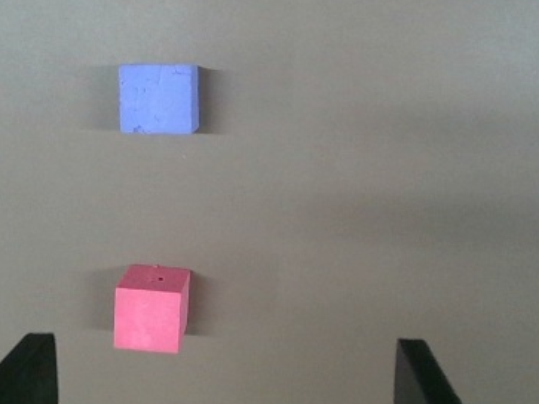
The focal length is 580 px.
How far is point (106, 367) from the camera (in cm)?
59.3
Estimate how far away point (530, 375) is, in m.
0.590
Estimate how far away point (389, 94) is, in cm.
54.8
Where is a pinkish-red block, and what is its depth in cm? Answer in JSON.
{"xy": [150, 311], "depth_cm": 52.1}
